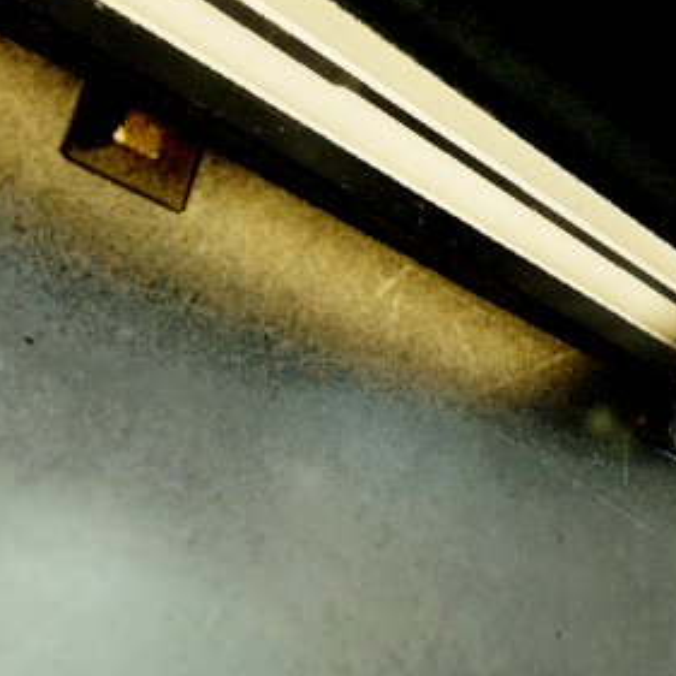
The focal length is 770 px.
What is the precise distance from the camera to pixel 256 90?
1018 mm

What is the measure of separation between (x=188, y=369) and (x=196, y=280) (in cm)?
12

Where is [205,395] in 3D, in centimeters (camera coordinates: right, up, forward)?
(-15, -7, 97)

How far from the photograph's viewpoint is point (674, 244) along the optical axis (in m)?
1.04

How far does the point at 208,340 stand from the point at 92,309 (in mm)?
132

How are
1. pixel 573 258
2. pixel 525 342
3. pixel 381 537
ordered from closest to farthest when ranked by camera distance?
pixel 381 537, pixel 573 258, pixel 525 342

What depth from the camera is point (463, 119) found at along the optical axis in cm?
98

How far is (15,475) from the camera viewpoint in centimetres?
84

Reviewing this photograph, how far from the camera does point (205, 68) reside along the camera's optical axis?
106 cm

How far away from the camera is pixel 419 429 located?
1.11 m

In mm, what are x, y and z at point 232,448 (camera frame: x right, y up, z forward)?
(-122, -138, 960)

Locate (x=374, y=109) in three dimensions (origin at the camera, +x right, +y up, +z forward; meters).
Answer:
(0.06, 0.29, 1.06)

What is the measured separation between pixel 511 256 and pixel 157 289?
56 cm

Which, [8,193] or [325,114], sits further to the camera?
[325,114]

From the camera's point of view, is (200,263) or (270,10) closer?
(270,10)

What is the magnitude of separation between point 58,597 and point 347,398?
1.41 feet

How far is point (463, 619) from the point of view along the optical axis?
3.38ft

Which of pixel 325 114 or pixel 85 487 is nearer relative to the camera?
pixel 85 487

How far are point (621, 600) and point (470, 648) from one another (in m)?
0.34

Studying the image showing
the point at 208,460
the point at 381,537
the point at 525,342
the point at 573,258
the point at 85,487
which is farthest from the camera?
the point at 525,342

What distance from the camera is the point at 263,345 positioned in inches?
40.7

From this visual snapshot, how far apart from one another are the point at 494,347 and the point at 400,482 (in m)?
0.31

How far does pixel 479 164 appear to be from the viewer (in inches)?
45.0
